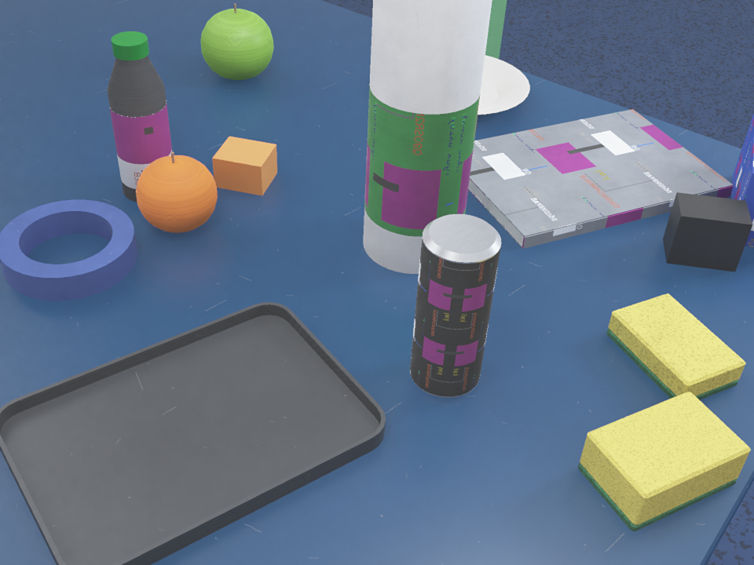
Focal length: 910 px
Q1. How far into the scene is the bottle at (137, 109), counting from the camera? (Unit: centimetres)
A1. roughly 79.1 cm

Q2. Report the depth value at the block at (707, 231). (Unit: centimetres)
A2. roughly 78.8 cm

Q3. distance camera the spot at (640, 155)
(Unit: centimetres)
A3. roughly 93.3 cm

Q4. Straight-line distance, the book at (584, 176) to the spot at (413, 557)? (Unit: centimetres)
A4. roughly 46.6 cm

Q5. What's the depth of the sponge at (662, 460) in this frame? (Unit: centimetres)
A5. roughly 58.8 cm

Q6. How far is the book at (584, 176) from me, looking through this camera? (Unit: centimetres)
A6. roughly 89.6 cm

